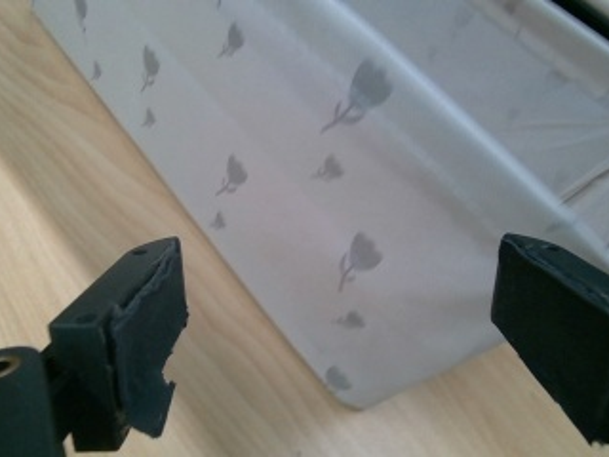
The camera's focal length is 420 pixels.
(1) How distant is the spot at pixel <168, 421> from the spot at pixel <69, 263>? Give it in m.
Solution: 0.118 meters
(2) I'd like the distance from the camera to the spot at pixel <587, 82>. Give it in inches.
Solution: 13.5 inches
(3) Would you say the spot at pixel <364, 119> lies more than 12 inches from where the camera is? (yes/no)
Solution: No
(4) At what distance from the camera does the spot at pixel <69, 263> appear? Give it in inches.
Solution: 10.4 inches
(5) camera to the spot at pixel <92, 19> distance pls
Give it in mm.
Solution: 302 millimeters
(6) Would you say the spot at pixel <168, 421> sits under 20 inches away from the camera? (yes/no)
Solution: Yes
